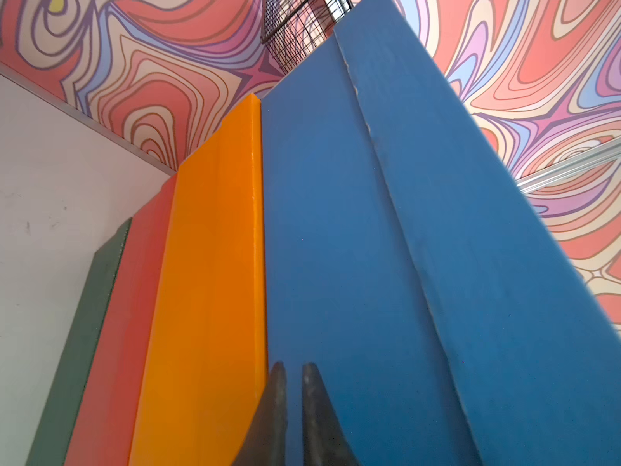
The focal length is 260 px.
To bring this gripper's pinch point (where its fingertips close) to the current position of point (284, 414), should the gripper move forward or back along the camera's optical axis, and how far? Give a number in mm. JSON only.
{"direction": "back", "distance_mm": 24}

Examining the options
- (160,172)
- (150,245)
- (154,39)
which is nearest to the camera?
(150,245)

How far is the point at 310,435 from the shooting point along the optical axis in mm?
65

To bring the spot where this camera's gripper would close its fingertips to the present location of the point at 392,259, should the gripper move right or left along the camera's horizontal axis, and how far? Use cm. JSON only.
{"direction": "right", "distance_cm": 3.9}

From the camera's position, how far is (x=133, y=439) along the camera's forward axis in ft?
0.52

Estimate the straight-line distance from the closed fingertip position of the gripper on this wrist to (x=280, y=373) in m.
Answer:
0.01

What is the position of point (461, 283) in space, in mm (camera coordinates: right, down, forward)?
(50, 15, 90)

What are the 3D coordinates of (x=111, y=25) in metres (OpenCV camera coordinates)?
(-0.305, -0.298, 0.372)

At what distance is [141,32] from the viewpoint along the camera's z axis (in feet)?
1.27

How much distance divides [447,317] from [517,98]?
0.70 metres

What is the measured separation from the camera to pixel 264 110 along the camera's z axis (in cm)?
21.7

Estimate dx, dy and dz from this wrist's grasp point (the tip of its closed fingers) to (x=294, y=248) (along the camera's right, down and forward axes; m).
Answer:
(-0.002, -0.041, 0.044)

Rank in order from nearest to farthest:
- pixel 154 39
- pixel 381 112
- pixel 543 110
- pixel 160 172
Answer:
pixel 381 112
pixel 154 39
pixel 160 172
pixel 543 110

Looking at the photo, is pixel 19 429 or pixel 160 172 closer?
pixel 19 429

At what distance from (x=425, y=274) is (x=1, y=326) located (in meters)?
0.44

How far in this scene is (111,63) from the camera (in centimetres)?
40.9

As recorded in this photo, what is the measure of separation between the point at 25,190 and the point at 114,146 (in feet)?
0.56

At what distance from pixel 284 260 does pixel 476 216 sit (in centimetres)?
8.8

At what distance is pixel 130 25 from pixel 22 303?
0.40m

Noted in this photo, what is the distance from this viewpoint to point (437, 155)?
0.11 metres

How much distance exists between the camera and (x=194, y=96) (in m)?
0.48

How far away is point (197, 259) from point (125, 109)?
0.46 m

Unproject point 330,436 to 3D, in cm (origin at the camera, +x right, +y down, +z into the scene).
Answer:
(0.5, 4.6, 6.3)

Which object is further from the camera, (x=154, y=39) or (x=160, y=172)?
(x=160, y=172)

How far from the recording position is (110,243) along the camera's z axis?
1.142 ft

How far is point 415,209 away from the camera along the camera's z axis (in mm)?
108

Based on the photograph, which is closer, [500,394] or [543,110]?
[500,394]
